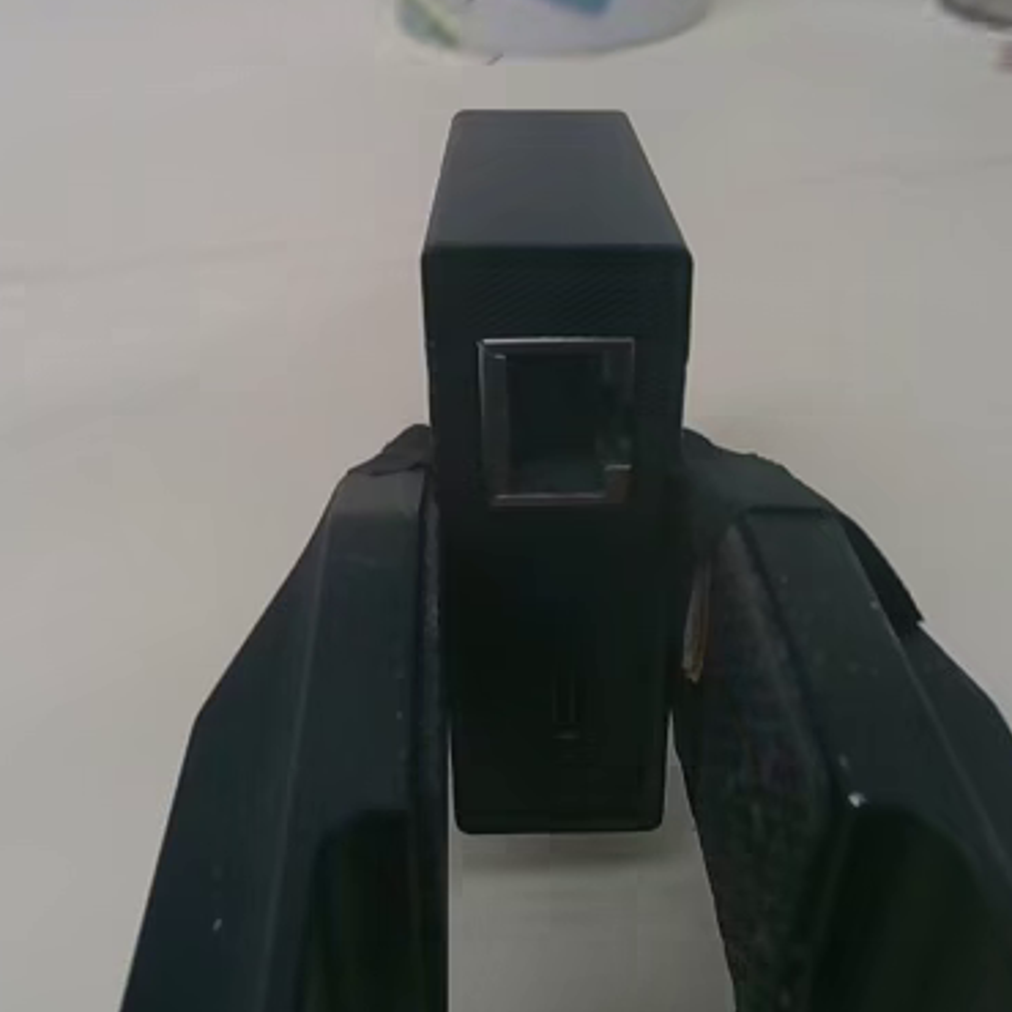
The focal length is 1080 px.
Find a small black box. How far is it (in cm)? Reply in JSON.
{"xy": [556, 269], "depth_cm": 7.8}
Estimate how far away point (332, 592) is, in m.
0.069
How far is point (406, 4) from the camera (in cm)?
32.5
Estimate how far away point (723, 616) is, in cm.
7.3
